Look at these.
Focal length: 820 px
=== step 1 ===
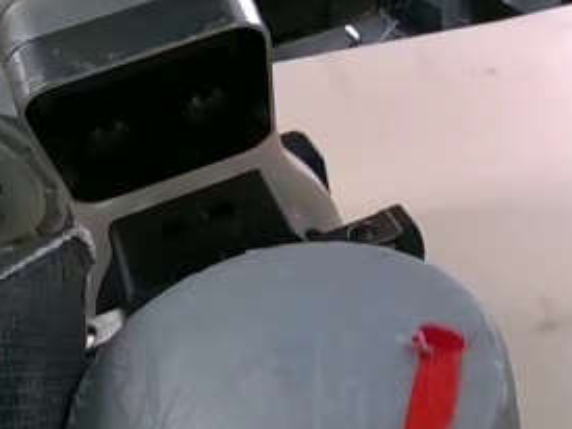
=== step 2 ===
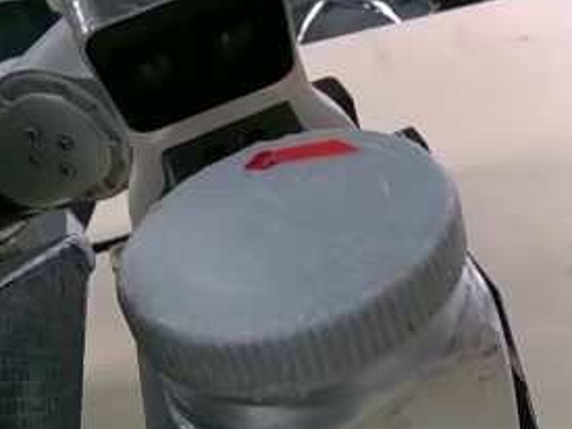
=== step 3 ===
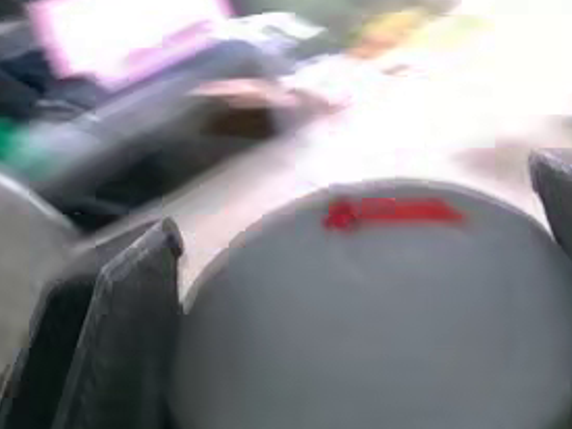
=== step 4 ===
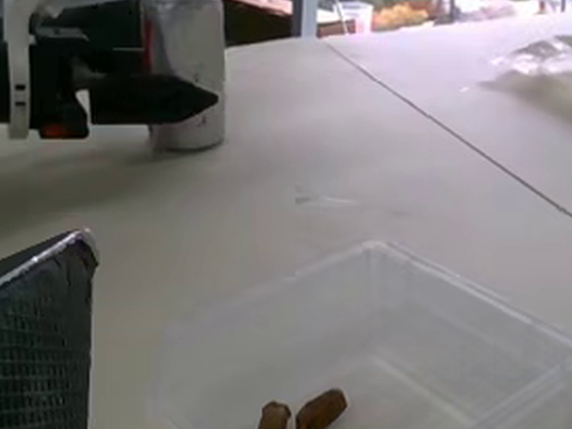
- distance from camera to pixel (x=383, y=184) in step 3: 10.1 centimeters
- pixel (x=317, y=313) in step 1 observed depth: 9.6 centimeters
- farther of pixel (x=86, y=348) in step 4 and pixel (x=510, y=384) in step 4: pixel (x=510, y=384) in step 4
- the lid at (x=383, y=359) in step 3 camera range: 8.3 centimeters
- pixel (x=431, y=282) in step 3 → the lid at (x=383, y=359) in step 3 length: 1.1 centimeters
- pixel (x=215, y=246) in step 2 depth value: 9.8 centimeters
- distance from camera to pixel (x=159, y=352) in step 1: 8.9 centimeters
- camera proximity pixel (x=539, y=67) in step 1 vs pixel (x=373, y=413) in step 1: pixel (x=373, y=413) in step 1
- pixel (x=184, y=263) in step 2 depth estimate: 9.7 centimeters
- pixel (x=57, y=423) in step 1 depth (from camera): 8.4 centimeters
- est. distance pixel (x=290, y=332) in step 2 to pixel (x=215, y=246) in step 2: 2.1 centimeters
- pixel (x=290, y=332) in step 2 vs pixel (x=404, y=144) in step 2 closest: pixel (x=290, y=332) in step 2
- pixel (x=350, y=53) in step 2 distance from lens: 59.4 centimeters
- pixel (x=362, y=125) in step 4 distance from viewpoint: 57.2 centimeters
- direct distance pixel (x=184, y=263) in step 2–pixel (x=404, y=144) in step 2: 3.3 centimeters
